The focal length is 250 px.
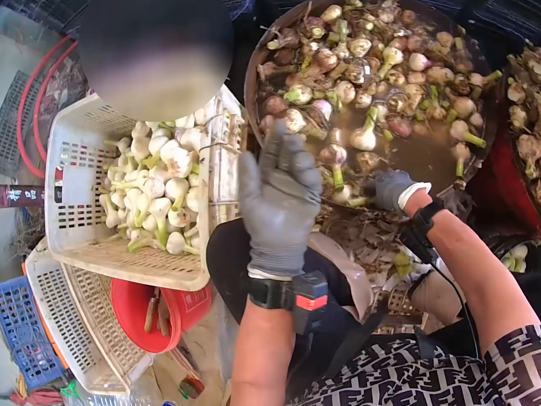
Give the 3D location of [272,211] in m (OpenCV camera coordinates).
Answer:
(0.002, 0.009, 0.260)

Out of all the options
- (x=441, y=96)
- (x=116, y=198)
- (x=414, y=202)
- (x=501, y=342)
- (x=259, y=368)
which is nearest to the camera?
(x=501, y=342)

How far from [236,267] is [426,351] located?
29.0 centimetres

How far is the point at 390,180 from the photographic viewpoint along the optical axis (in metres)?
0.41

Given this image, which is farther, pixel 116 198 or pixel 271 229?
pixel 116 198

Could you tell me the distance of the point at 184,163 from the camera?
452 mm

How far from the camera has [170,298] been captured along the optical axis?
55.0cm

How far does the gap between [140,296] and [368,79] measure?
2.759ft

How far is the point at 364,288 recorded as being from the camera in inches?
19.72

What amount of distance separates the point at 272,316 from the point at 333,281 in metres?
0.16

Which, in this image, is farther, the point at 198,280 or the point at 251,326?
the point at 198,280

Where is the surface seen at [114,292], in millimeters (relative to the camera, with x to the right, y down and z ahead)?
(-468, 244, 599)

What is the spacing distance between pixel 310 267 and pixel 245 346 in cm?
14.6

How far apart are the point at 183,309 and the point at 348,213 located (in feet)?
1.60

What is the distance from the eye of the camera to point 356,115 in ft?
1.73

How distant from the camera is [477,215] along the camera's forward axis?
2.342 feet

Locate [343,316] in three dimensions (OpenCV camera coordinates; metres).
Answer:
(0.115, 0.189, 0.377)

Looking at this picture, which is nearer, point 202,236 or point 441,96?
point 202,236

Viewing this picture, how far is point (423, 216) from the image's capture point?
0.30 meters

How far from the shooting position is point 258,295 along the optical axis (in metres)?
0.27

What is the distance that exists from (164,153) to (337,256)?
0.44m

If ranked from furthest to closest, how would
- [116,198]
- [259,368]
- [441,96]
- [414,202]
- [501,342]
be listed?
[116,198] > [441,96] > [414,202] > [259,368] > [501,342]

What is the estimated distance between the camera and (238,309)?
296 millimetres
